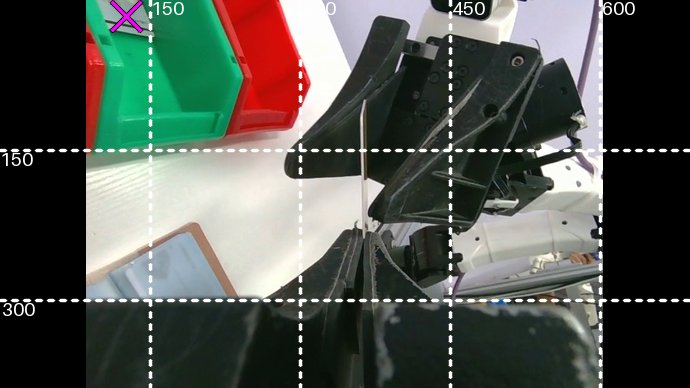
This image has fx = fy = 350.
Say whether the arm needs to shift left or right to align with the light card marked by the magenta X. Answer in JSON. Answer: {"answer": "left"}
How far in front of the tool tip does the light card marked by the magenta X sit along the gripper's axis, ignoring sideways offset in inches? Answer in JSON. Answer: {"answer_in": 9.2}
